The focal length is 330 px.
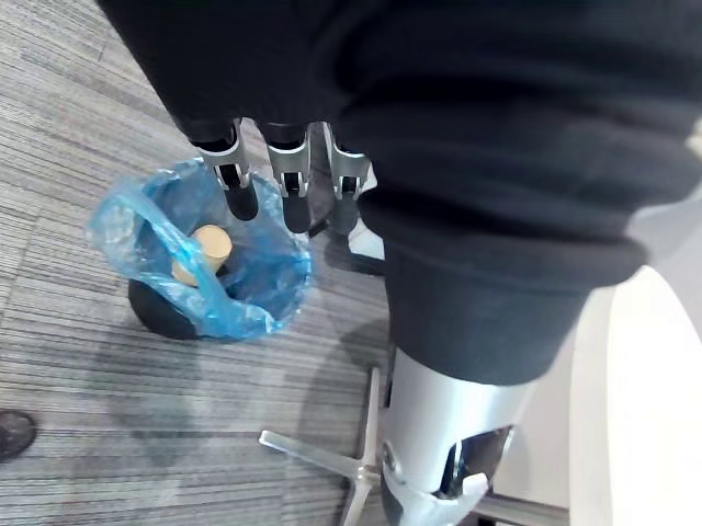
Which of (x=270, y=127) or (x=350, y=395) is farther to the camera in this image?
(x=350, y=395)

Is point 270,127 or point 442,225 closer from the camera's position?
point 442,225

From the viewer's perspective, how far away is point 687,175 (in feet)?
0.187

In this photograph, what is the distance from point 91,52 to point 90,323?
0.467m

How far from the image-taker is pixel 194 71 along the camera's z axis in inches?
2.74

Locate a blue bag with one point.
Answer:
(208,264)

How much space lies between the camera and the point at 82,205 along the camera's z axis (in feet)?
1.689

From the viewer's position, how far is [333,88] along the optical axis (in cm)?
6.6

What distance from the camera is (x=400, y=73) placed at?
55 millimetres

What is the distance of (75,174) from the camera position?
51.7 cm

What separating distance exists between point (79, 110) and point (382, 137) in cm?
70.1

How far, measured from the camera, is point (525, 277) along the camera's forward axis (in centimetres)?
6.1

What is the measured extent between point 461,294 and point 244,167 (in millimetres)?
121

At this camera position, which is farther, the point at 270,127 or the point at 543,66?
the point at 270,127

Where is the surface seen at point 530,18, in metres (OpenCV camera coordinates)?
(0.023, -0.034, 0.044)

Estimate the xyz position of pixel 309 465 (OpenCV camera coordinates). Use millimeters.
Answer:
(-99, 378, 656)

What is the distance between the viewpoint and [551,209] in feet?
0.192

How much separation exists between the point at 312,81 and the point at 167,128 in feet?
2.260
